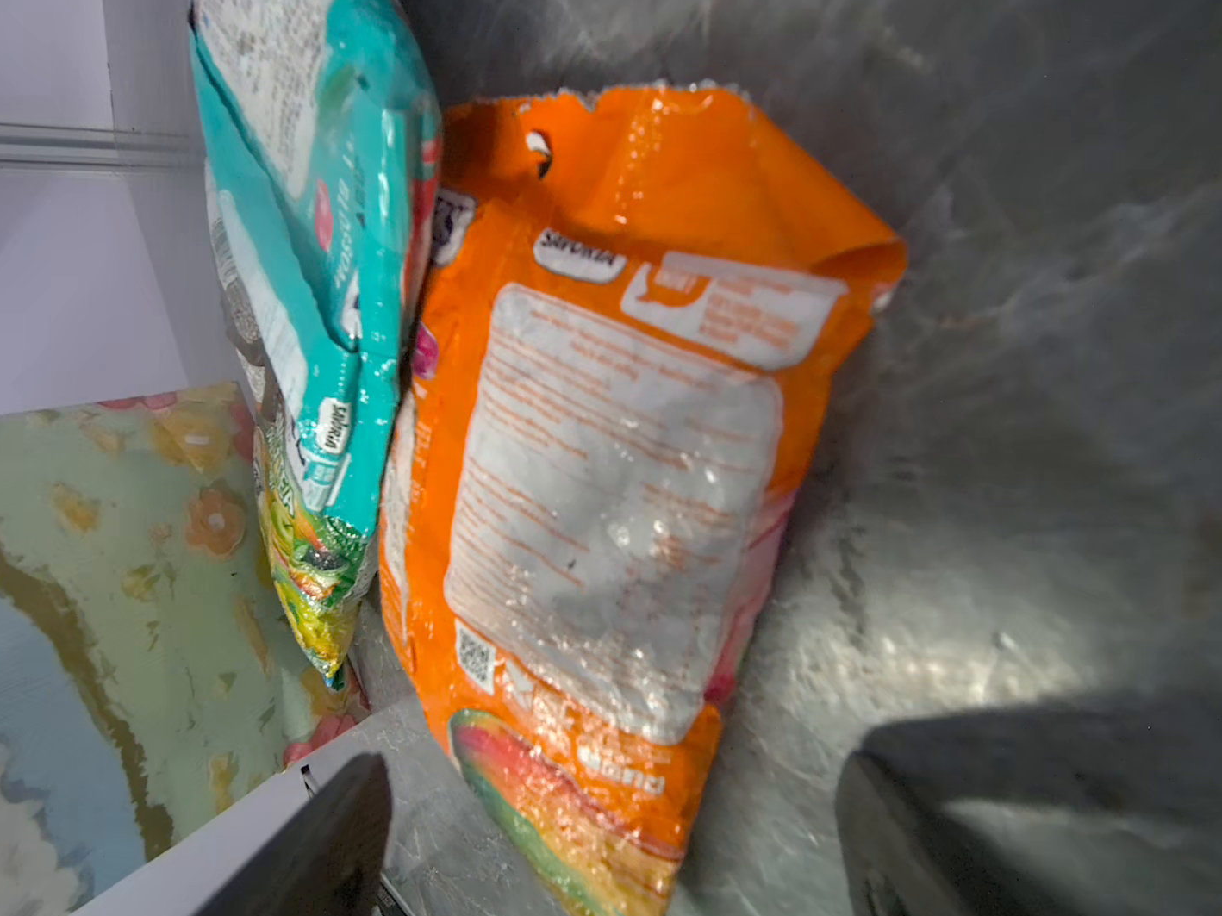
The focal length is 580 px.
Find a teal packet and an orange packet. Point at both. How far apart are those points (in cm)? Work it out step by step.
Teal packet: pixel (312, 80), depth ~ 11.8 cm
Orange packet: pixel (663, 271), depth ~ 8.2 cm
Difference in the image plane ~ 8.3 cm
Depth difference = 11.8 - 8.2 = 3.6 cm
Total distance = sqrt(difference in the image plane**2 + depth difference**2) = sqrt(8.3**2 + 3.6**2) = 9.0 cm
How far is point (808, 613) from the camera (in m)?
0.10
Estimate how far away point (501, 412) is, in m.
0.10
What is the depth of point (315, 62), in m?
0.12
